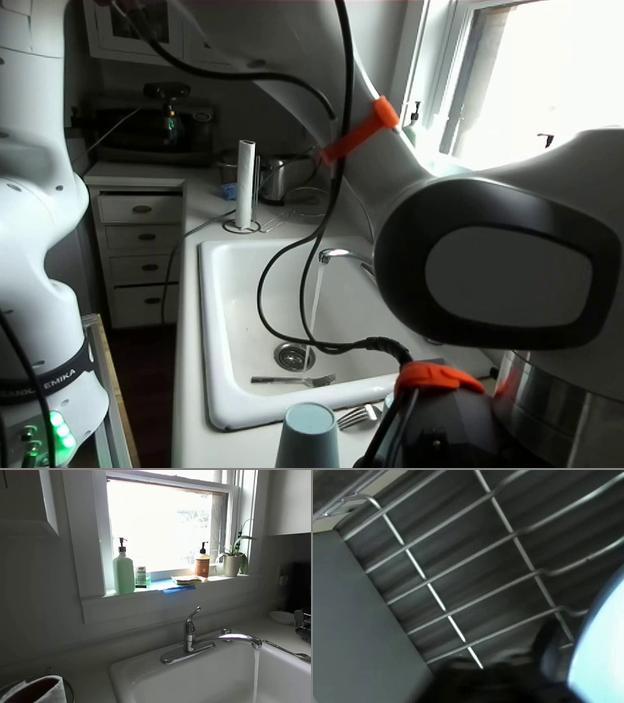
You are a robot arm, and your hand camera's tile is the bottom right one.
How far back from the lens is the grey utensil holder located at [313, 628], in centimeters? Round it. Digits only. 26
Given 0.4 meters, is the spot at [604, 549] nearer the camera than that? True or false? True.
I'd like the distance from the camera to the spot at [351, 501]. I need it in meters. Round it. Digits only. 0.29
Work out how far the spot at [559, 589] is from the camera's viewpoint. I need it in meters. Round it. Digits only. 0.26
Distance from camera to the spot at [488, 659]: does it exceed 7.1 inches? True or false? True.
